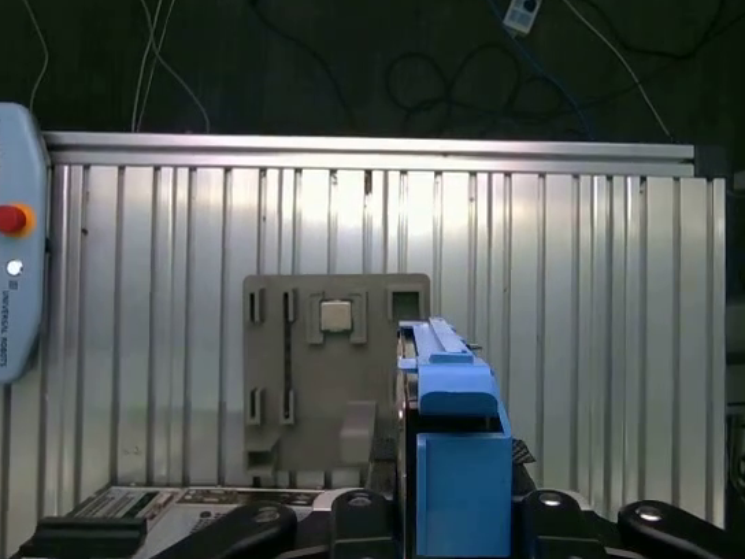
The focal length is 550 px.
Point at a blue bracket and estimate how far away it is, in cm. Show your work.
Pixel: (464, 467)
Edges: (417, 442), (510, 433)
Span in the image = √((510 − 417)² + (442 − 433)²) = 93 px
True span ≈ 2.0 cm
Depth = focal length × true span / span in the image = 550 × 2.0 / 93 = 11.8 cm
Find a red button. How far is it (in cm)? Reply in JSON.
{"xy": [8, 219], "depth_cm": 54.5}
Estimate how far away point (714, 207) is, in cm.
63.2
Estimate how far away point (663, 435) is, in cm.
62.1
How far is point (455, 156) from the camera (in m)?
0.62
